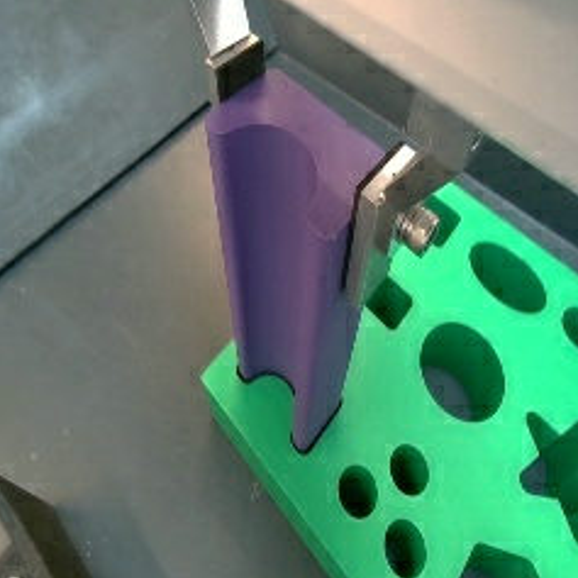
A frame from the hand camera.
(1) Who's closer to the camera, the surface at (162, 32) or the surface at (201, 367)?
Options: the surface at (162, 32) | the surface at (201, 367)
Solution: the surface at (201, 367)
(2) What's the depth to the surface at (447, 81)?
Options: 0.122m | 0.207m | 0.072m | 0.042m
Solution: 0.072m
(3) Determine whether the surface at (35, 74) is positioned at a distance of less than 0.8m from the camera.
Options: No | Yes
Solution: Yes
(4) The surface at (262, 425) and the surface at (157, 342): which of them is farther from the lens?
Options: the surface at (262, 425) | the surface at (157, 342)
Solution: the surface at (157, 342)
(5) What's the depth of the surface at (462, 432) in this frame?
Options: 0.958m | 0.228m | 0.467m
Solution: 0.228m
